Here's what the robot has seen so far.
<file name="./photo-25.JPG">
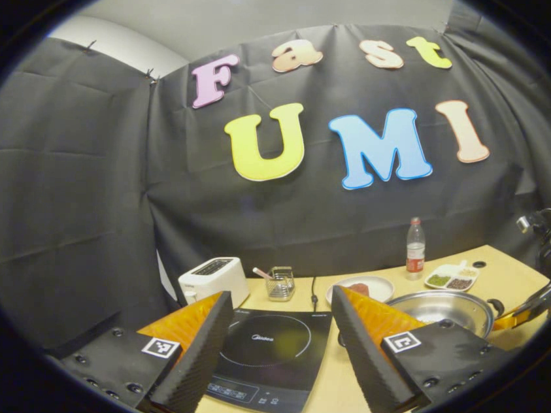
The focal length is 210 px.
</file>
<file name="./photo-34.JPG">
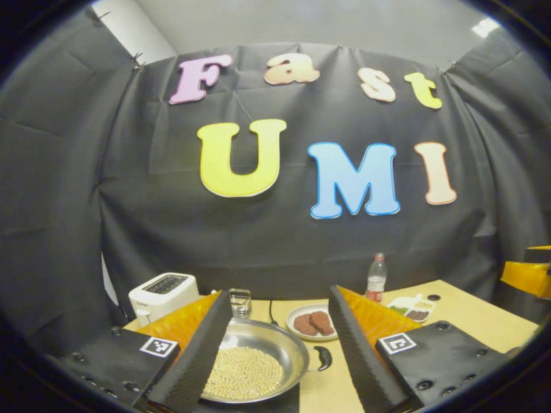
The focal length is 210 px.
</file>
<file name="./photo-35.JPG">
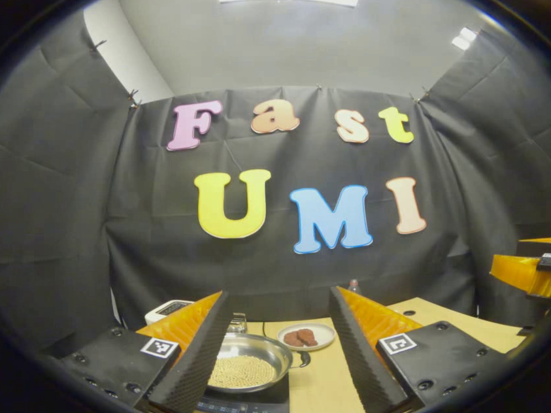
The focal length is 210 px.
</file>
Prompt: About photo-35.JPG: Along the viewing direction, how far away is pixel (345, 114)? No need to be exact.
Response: 1.05 m.

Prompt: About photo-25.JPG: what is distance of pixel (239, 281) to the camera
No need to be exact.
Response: 0.68 m.

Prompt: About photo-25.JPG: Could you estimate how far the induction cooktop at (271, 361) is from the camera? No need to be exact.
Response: 0.30 m.

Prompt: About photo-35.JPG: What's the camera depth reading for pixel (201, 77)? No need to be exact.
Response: 1.98 m.

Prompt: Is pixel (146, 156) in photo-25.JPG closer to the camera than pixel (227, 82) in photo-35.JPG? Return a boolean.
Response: True

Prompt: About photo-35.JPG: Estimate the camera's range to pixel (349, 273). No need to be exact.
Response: 0.88 m.

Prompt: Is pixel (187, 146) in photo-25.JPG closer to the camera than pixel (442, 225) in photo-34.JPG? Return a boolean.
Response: False

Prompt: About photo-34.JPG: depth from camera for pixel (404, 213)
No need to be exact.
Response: 0.76 m.

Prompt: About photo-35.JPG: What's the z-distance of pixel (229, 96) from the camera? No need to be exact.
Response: 1.10 m.

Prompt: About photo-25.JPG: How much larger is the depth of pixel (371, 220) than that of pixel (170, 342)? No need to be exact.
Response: 0.68 m.

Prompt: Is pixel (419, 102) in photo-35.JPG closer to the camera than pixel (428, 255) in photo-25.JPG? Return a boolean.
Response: False

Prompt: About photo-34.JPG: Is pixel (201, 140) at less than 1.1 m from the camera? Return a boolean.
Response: True

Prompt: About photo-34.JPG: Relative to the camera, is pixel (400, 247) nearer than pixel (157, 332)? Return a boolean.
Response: False

